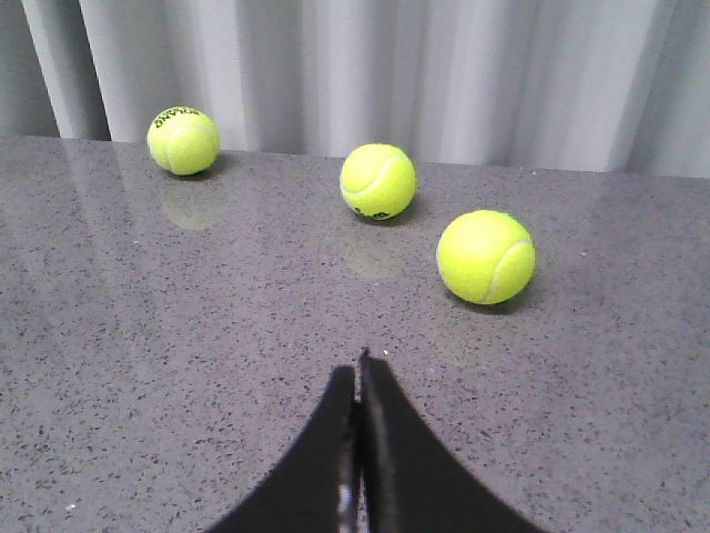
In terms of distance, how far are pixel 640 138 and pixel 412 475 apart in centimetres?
64.1

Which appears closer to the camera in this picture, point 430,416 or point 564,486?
point 564,486

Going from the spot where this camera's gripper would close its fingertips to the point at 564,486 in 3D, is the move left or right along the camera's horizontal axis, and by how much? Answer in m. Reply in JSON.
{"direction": "right", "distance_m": 0.103}

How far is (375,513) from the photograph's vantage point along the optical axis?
8.2 centimetres

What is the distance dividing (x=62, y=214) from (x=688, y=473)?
0.50 meters

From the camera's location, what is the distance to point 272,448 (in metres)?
0.29

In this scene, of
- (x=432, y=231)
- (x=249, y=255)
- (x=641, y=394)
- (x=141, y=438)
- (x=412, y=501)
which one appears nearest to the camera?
(x=412, y=501)

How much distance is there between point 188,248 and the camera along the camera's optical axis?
0.45 m

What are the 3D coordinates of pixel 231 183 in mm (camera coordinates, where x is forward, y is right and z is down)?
(554, -122, -71)

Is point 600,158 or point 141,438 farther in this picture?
point 600,158

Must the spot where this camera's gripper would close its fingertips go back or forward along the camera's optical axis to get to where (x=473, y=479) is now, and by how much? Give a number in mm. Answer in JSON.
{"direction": "back", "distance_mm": 43}

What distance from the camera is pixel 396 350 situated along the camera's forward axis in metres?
0.35

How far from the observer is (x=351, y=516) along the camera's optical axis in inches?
2.52

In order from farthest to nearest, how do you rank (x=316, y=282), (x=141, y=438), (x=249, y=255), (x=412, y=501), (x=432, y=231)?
(x=432, y=231) > (x=249, y=255) > (x=316, y=282) > (x=141, y=438) > (x=412, y=501)

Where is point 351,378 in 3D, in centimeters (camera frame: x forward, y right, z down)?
(10.6, 0.0, 2.4)

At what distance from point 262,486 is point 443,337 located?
30.4 cm

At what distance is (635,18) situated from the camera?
51.6cm

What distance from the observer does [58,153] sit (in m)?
0.61

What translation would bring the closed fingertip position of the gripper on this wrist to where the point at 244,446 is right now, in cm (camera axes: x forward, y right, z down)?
(17.5, -6.0, 7.1)

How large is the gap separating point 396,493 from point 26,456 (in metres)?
0.29

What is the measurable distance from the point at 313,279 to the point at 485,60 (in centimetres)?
30.0

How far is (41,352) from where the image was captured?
1.144 ft

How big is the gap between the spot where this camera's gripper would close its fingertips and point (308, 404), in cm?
20.9

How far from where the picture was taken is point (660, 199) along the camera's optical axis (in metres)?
0.54

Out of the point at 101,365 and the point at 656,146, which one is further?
the point at 656,146

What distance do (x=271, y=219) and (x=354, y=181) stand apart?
8.6cm

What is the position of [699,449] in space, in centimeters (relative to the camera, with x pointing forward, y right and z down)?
(29.6, 18.7, 10.5)
